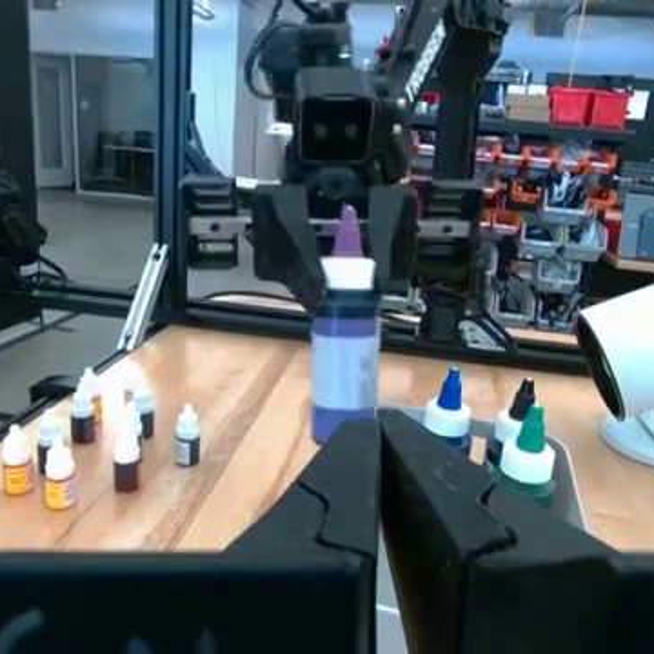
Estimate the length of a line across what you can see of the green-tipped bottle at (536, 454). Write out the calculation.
True size ≈ 2.7 cm
Opposite edges: (502, 453), (555, 456)
Apparent size = √((555 − 502)² + (456 − 453)²) = 53 px
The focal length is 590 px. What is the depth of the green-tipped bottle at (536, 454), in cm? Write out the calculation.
Depth = focal length × true size ÷ apparent size = 590 × 2.7 ÷ 53 = 30.1 cm
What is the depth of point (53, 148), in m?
4.690
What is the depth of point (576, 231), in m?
2.135
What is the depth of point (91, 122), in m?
4.614
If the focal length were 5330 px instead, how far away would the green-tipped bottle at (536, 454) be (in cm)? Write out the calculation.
Depth = focal length × true size ÷ apparent size = 5330 × 2.7 ÷ 53 = 271.5 cm
